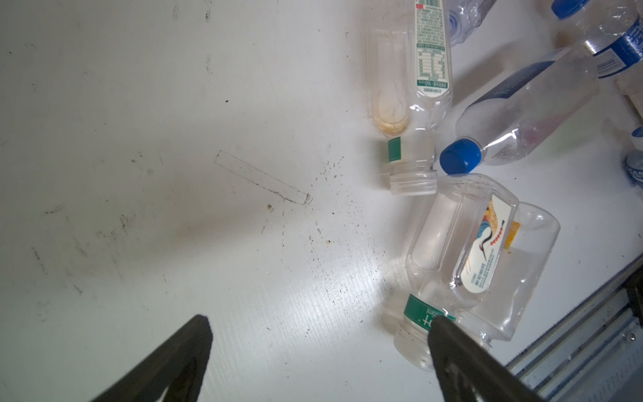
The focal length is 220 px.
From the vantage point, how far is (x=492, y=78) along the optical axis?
0.268 meters

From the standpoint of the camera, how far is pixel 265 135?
0.198 m

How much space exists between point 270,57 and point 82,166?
0.165 metres

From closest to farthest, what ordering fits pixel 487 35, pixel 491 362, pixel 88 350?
pixel 491 362, pixel 88 350, pixel 487 35

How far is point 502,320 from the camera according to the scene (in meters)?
0.196

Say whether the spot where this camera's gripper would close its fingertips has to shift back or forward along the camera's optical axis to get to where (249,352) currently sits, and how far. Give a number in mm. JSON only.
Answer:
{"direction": "forward", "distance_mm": 95}

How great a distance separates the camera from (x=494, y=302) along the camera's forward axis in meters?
0.198

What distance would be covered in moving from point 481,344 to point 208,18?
0.356m

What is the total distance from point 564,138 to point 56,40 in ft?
1.760

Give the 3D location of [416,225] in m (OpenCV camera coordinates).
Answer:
(0.100, 0.025, 0.235)

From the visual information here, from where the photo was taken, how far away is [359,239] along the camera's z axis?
219mm

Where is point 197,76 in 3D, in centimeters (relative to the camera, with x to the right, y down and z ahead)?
(-10.2, -9.5, 18.5)

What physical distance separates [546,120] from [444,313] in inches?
7.50

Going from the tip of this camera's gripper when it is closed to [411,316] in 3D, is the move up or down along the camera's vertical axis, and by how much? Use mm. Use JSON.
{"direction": "down", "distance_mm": 46}

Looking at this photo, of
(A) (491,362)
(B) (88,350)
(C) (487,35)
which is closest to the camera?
(A) (491,362)

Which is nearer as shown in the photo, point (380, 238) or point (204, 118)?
point (204, 118)

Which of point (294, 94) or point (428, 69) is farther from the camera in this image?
point (294, 94)

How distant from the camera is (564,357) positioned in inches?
11.40

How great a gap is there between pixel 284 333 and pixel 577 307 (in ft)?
1.304

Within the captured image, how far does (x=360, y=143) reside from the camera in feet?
0.725

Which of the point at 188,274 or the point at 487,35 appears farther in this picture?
the point at 487,35

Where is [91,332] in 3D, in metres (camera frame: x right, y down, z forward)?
(-0.167, 0.090, 0.163)

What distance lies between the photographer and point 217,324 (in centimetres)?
18.5

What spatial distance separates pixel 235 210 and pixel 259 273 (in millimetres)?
55

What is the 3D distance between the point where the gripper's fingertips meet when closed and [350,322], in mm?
137

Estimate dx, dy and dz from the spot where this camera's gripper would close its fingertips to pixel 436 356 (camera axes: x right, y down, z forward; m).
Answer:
(0.046, 0.008, -0.005)

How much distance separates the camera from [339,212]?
0.703 feet
